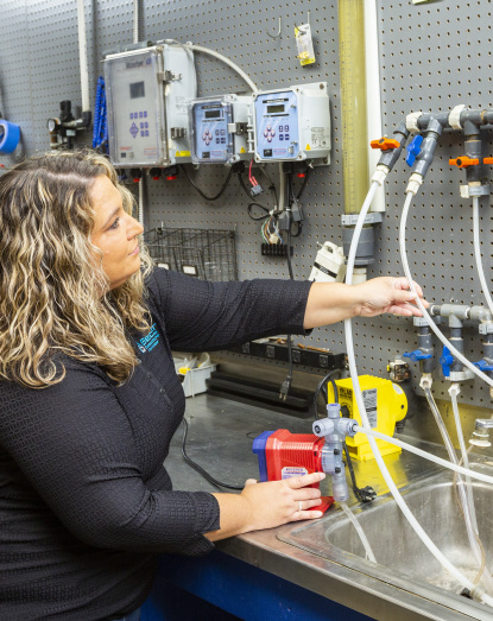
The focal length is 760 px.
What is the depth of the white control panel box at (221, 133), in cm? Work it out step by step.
Endpoints: (224, 94), (224, 164)
True size ~ 20.4 cm
Size in the image = 164 - 94 = 70 px
Distance = focal length * true size / size in the image = 760 * 20.4 / 70 = 221.5 cm
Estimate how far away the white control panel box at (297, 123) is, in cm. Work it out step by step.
Endpoints: (292, 85), (292, 162)
True size ~ 20.4 cm
Size in the image = 162 - 85 = 77 px
Distance = focal length * true size / size in the image = 760 * 20.4 / 77 = 201.4 cm
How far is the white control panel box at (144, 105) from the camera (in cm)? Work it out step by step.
Endpoints: (151, 44), (151, 168)
True size ~ 39.8 cm
Size in the image = 168 - 44 = 124 px
Distance = focal length * true size / size in the image = 760 * 39.8 / 124 = 243.9 cm
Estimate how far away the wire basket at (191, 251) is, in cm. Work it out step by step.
Endpoints: (148, 252), (236, 256)
True size ~ 29.4 cm
Size in the image = sqrt((236 - 148)**2 + (256 - 252)**2) = 88 px
Distance = focal length * true size / size in the image = 760 * 29.4 / 88 = 253.9 cm
